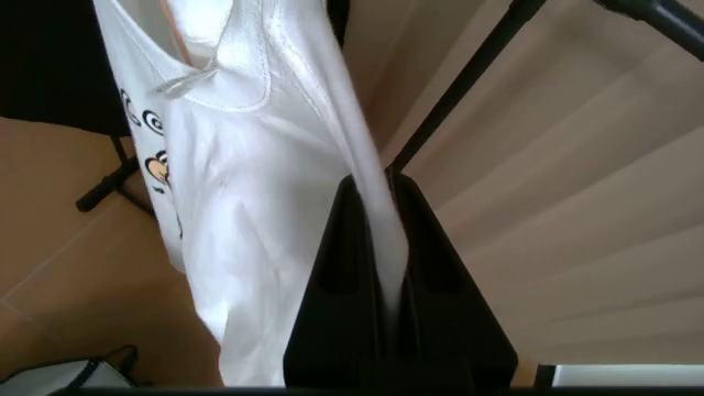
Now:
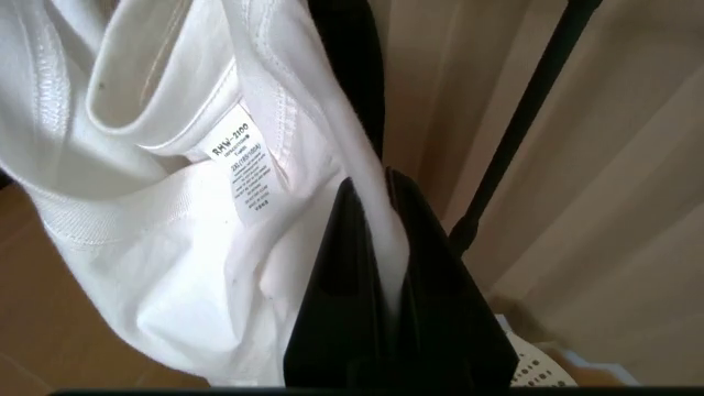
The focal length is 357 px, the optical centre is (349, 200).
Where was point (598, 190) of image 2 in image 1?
[507, 167]
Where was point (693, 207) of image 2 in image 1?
[570, 197]
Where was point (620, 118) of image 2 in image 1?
[540, 110]
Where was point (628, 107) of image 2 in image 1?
[549, 102]
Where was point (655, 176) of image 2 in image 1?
[551, 165]
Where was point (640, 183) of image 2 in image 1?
[540, 168]
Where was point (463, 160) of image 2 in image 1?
[404, 112]
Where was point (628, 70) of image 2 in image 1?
[557, 70]
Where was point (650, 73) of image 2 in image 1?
[573, 77]
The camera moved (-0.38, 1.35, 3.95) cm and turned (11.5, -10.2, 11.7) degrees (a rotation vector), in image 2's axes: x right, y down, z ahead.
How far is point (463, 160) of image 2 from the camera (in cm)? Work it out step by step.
Same point in image 1: (404, 112)
Lens distortion: small
Without the rotation = (404, 112) rotated by (-11.5, 10.2, -11.7) degrees = (456, 167)
Shift in x = 456 - 463 = -7 px, too small to triangulate
Depth ~ 79.1 cm
